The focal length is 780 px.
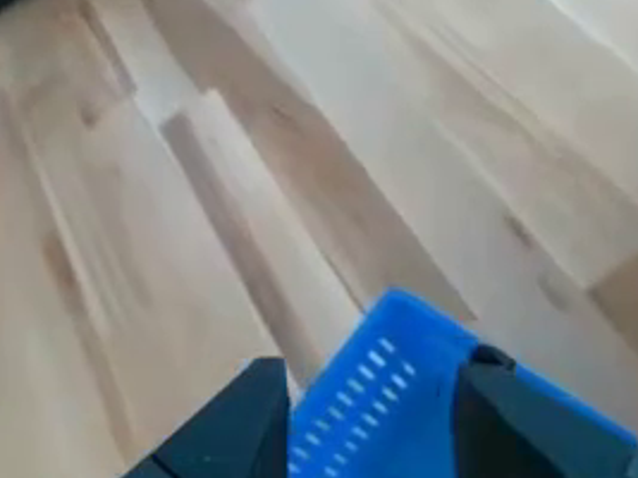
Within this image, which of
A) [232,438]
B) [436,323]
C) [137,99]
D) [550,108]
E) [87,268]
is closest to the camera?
[232,438]

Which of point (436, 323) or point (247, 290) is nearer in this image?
point (436, 323)

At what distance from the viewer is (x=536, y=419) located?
0.084 metres

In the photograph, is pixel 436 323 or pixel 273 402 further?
pixel 436 323

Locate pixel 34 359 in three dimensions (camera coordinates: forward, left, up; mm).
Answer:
(446, 166, -70)

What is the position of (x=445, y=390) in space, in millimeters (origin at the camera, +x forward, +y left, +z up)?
(346, -56, -68)

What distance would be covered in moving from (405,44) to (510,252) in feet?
0.492

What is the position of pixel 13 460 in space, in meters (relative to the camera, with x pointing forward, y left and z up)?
(0.417, 0.168, -0.121)

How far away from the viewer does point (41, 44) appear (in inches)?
23.05

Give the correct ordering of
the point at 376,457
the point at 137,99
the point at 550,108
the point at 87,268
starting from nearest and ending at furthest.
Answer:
the point at 376,457, the point at 550,108, the point at 87,268, the point at 137,99

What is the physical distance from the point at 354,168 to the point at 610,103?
0.133m

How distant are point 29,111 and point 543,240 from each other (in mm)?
377

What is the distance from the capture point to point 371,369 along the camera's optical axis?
1.067 ft

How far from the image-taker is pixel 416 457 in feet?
1.111

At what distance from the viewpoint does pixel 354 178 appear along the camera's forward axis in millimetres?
422

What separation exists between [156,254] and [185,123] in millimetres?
92

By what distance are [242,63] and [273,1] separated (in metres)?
0.051

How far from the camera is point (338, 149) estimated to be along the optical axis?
1.428 feet

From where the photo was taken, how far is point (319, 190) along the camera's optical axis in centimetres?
42.7

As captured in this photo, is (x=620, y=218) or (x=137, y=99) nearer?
(x=620, y=218)

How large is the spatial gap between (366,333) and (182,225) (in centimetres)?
17.6

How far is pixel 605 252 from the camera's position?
0.353 metres

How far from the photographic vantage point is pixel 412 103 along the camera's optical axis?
43.0cm
